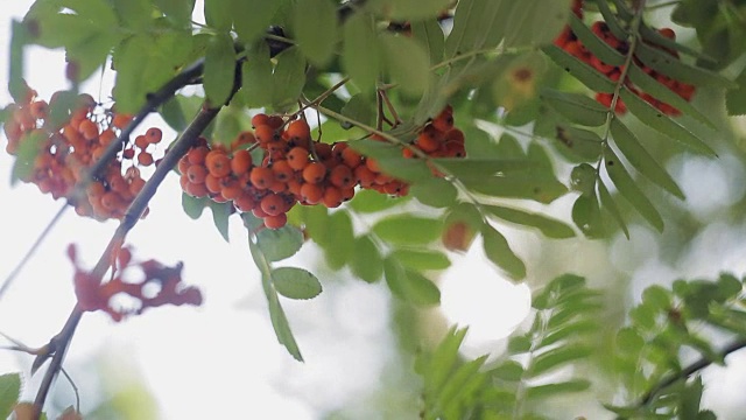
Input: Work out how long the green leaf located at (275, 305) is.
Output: about 5.2 centimetres
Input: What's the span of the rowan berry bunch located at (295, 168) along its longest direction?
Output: about 10.9 centimetres
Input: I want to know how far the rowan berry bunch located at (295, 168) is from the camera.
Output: about 46.1 centimetres
